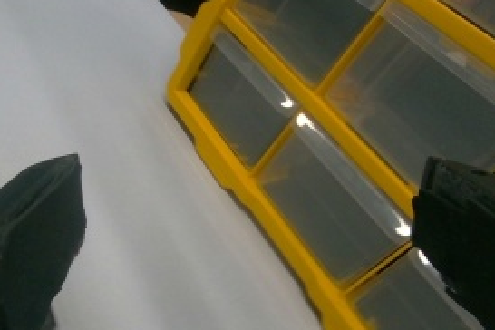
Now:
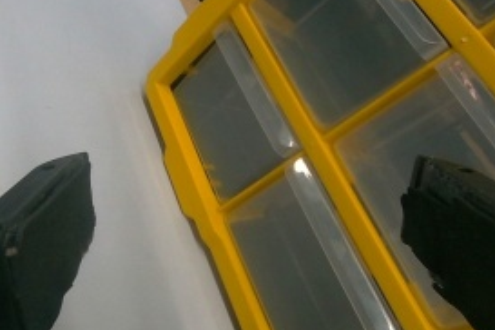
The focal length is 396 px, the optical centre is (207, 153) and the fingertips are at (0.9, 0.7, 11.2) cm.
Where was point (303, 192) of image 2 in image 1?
[310, 139]
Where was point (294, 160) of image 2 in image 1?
[297, 116]
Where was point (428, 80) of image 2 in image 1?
[381, 26]
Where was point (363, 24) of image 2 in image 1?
[330, 1]
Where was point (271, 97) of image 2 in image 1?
[267, 73]
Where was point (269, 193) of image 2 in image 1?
[285, 151]
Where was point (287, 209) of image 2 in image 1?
[307, 165]
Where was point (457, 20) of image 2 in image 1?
out of view
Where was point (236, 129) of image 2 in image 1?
[247, 108]
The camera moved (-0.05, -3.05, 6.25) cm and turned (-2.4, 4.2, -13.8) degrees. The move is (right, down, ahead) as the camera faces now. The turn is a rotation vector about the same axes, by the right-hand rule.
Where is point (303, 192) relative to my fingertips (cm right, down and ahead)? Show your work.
In image 1: (310, 139)
Lens distortion: small
Corrected for the turn = (310, 139) rotated by (2.4, -4.2, 13.8) degrees = (282, 144)
Shift in y = 144 - 192 = -48 px
Pixels from centre = 144 - 153 = -9 px
Depth = (focal length * move down - pixels from centre * move ahead) / shift = (396 * (-3.05) - (-9) * 6.25) / (-48) = (-1207.8 - (-56.25)) / (-48) = -1151.55 / (-48) = 24.0 cm
Right of the camera = (x - centre x) * depth / focal length = (303 - 207) * 24.0 / 396 = 5.8 cm
Down from the camera = (y - centre y) * depth / focal length = (192 - 153) * 24.0 / 396 = 2.4 cm
From the fingertips = (right, down, depth) - fingertips = (5.8, 2.4, 24.0) - (0.9, 0.7, 11.2) = (4.9, 1.7, 12.8) cm
Between the fingers? no
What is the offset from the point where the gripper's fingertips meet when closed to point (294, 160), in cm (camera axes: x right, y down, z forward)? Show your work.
In image 1: (297, 116)
Lens distortion: small
Corrected for the turn = (297, 116) rotated by (2.4, -4.2, 13.8) degrees = (276, 119)
Shift in y = 119 - 160 = -41 px
Pixels from centre = 119 - 153 = -34 px
Depth = (focal length * move down - pixels from centre * move ahead) / shift = (396 * (-3.05) - (-34) * 6.25) / (-41) = (-1207.8 - (-212.5)) / (-41) = -995.3 / (-41) = 24.3 cm
Right of the camera = (x - centre x) * depth / focal length = (294 - 207) * 24.3 / 396 = 5.3 cm
Down from the camera = (y - centre y) * depth / focal length = (160 - 153) * 24.3 / 396 = 0.4 cm
From the fingertips = (right, down, depth) - fingertips = (5.3, 0.4, 24.3) - (0.9, 0.7, 11.2) = (4.4, -0.3, 13.1) cm
Between the fingers? no
